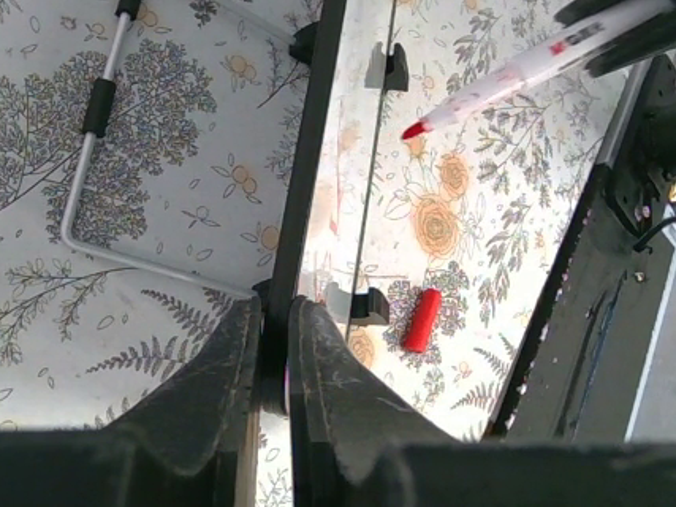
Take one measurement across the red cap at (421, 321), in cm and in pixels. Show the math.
True size ≈ 4.0 cm
Opposite edges: (412, 350), (433, 289)
Apparent size = √((433 - 412)² + (350 - 289)²) = 65 px
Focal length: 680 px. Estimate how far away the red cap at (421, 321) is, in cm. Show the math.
Depth = focal length × true size / apparent size = 680 × 4.0 / 65 = 41.8 cm
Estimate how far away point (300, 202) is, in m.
0.152
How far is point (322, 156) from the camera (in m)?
0.158
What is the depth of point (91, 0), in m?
0.322
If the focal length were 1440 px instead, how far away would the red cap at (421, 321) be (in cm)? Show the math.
Depth = focal length × true size / apparent size = 1440 × 4.0 / 65 = 88.6 cm
